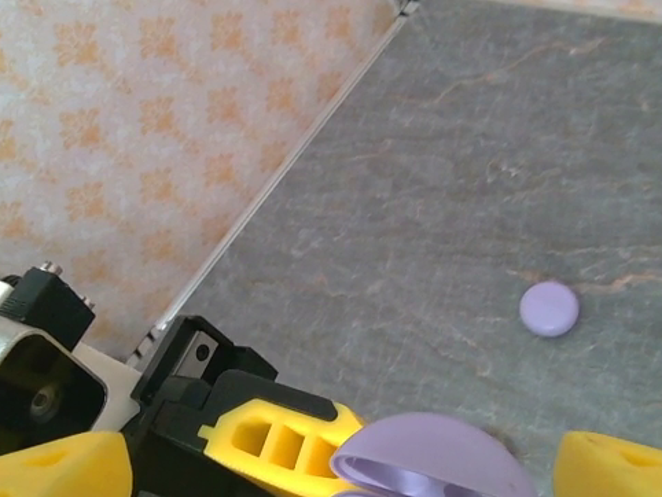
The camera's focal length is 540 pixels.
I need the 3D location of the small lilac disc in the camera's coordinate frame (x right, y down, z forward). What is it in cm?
(18.2, 4.5, 46.6)
